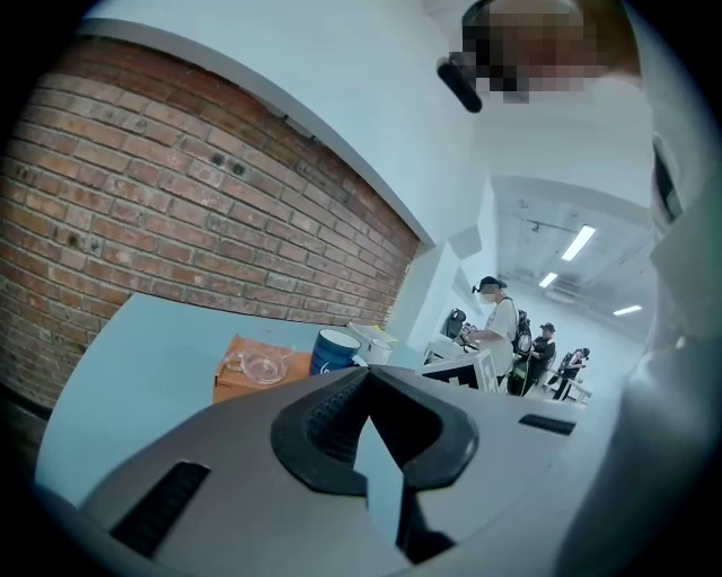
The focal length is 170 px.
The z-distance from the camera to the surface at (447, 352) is 1260 millimeters.
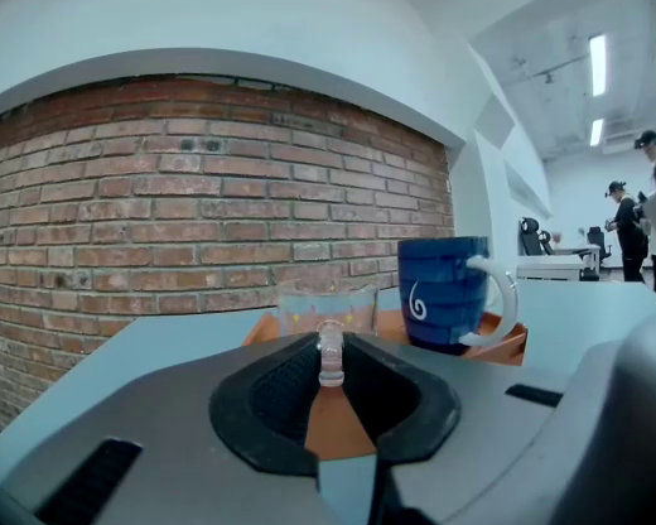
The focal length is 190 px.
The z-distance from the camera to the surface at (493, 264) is 94 millimeters.
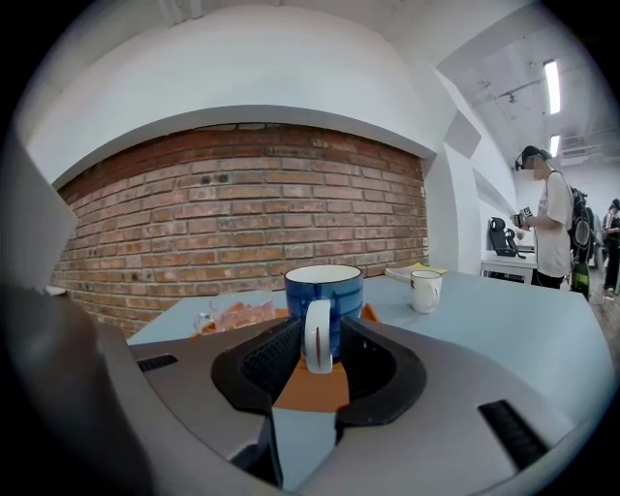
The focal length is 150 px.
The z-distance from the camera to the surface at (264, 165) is 503 millimeters.
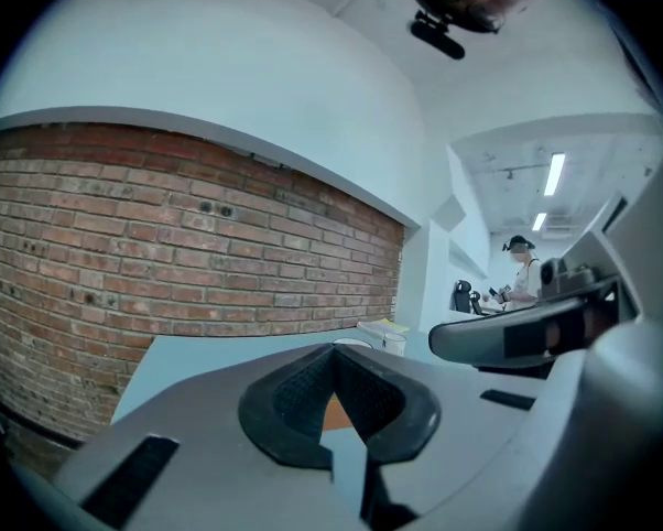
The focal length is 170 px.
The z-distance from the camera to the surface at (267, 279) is 587 millimeters.
